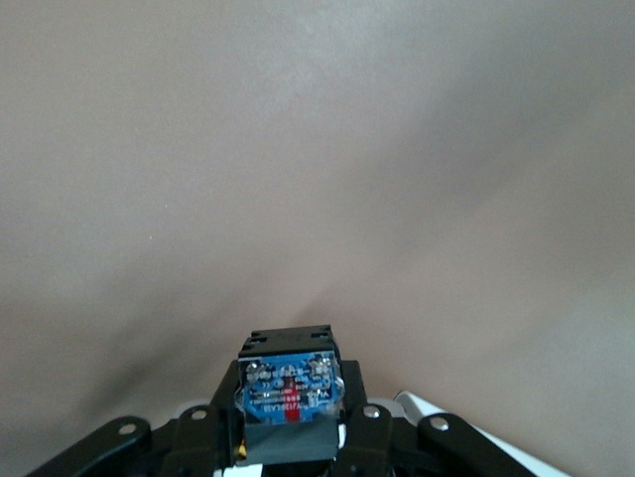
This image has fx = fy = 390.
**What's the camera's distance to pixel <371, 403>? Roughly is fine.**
12 centimetres

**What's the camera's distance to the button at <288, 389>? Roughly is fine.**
13 centimetres

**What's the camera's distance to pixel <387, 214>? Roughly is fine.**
34 centimetres

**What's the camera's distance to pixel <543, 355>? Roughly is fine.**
39 centimetres

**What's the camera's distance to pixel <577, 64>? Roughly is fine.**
34 centimetres

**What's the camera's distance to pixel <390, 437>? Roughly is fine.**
11 centimetres

